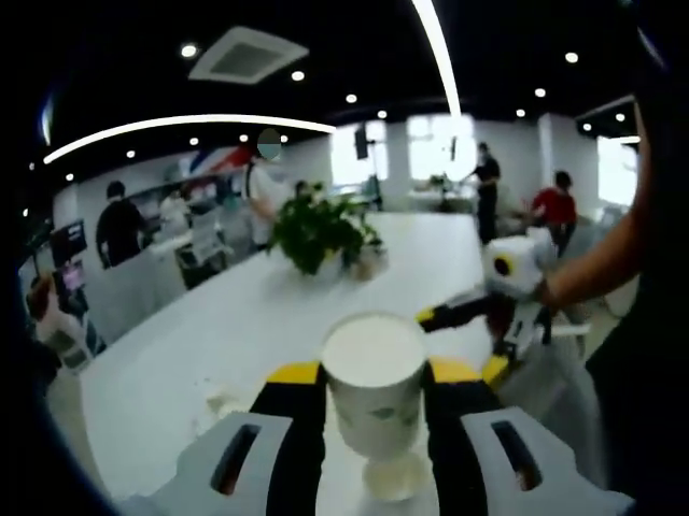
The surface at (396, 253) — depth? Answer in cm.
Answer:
106.6 centimetres
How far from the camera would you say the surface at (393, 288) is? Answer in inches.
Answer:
30.1 inches
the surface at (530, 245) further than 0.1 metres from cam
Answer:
Yes
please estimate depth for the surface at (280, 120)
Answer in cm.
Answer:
379.6 centimetres
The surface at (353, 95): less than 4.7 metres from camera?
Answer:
Yes
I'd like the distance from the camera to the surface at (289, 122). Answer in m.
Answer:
4.001 metres
